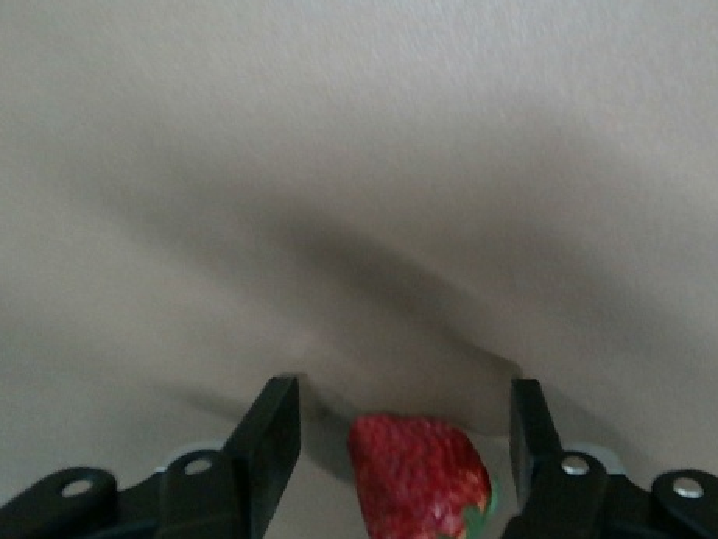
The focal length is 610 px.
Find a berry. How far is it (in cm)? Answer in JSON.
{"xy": [416, 482], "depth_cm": 14.3}
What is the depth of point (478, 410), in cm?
15.3
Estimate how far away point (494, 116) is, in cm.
14.1
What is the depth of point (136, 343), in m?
0.151
